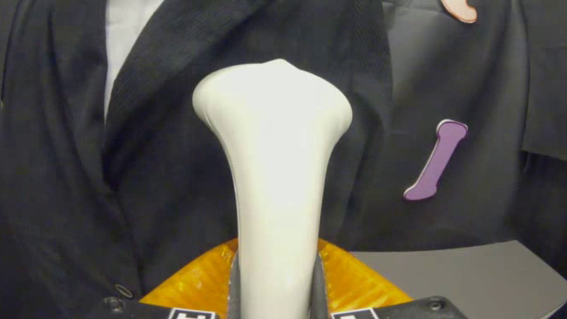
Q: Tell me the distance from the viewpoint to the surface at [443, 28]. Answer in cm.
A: Somewhere near 46.2 centimeters.
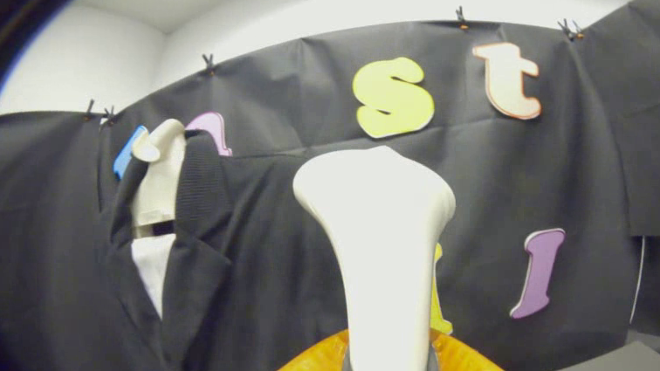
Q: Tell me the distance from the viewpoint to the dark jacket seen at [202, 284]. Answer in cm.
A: Somewhere near 25.7 centimeters.
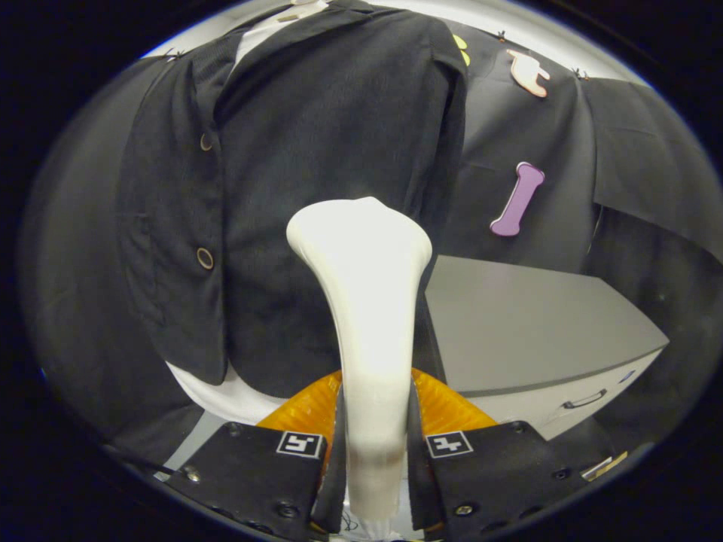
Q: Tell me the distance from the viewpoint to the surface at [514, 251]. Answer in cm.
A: Somewhere near 65.0 centimeters.
